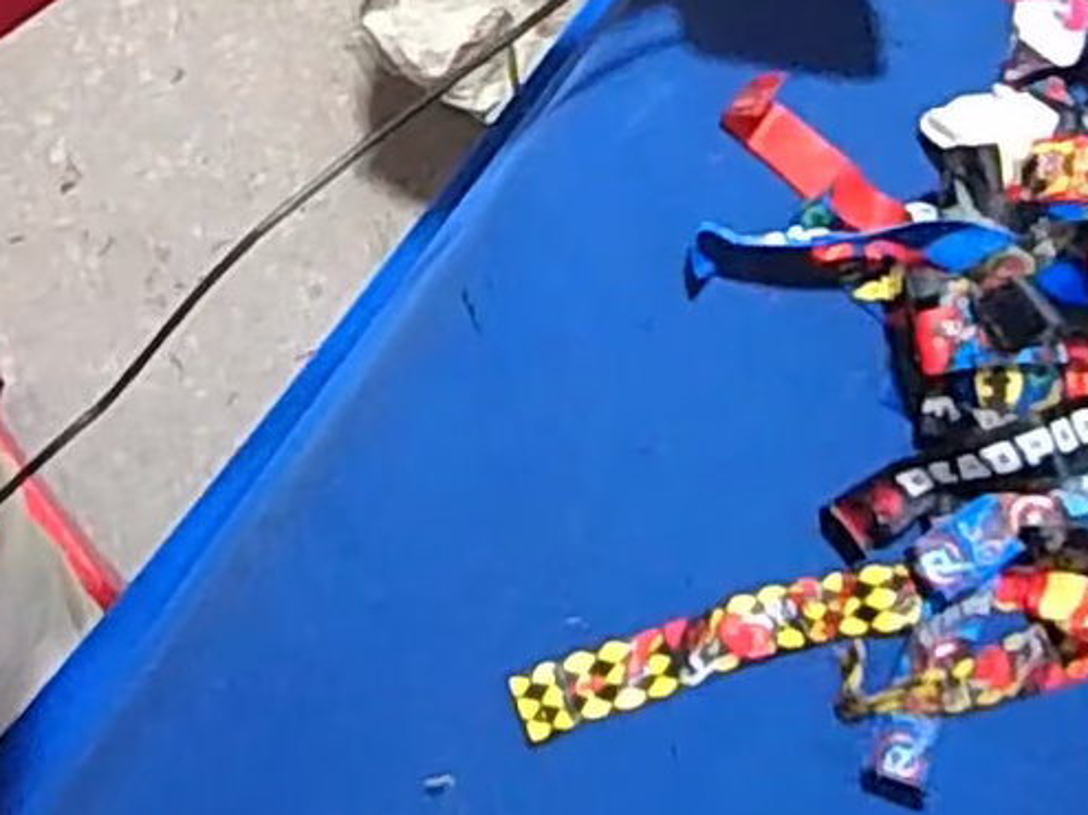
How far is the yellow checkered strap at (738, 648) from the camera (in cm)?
42.1
